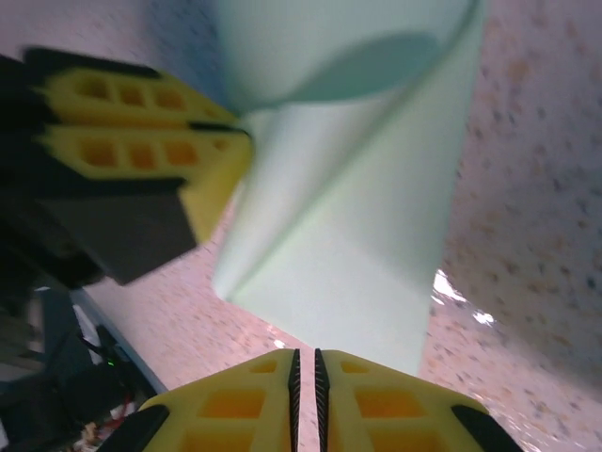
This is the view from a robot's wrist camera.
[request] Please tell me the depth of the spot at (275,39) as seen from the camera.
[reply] about 11.6 centimeters
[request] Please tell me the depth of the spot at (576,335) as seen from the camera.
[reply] about 7.9 centimeters
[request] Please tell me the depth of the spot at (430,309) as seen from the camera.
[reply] about 10.5 centimeters
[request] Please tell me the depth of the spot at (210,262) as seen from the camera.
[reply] about 20.3 centimeters
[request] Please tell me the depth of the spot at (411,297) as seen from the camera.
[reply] about 10.8 centimeters
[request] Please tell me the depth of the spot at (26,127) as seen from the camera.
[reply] about 10.4 centimeters
